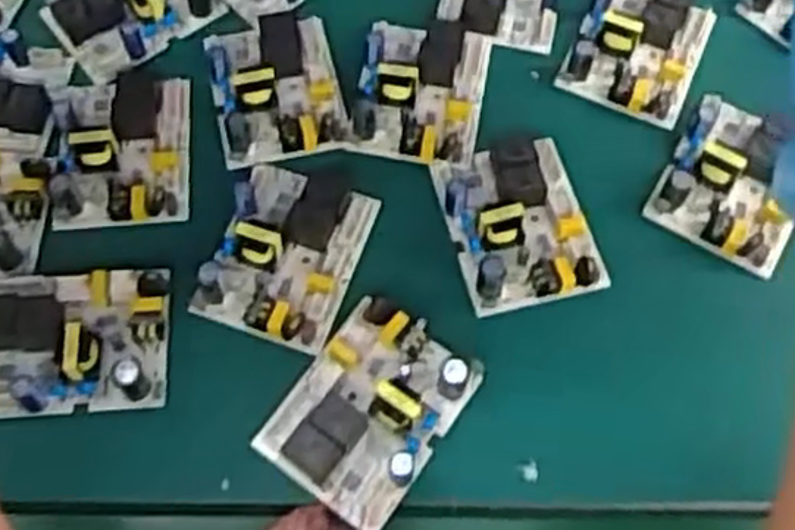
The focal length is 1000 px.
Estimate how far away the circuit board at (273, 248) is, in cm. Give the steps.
Edge pixels: (328, 171), (259, 338)
Physical span ≈ 8.1 cm
Span in the image = sqrt((328 - 259)^2 + (338 - 171)^2) = 181 px
Depth = focal length * physical span / span in the image = 1000 * 8.1 / 181 = 44.8 cm
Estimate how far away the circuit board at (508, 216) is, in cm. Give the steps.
Edge pixels: (497, 143), (549, 302)
Physical span ≈ 7.6 cm
Span in the image = sqrt((549 - 497)^2 + (302 - 143)^2) = 167 px
Depth = focal length * physical span / span in the image = 1000 * 7.6 / 167 = 45.5 cm
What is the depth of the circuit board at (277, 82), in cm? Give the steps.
Edge pixels: (262, 16), (291, 159)
Physical span ≈ 7.2 cm
Span in the image = sqrt((291 - 262)^2 + (159 - 16)^2) = 146 px
Depth = focal length * physical span / span in the image = 1000 * 7.2 / 146 = 49.3 cm
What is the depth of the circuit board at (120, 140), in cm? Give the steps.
Edge pixels: (122, 75), (122, 226)
Physical span ≈ 7.2 cm
Span in the image = 226 - 75 = 151 px
Depth = focal length * physical span / span in the image = 1000 * 7.2 / 151 = 47.7 cm
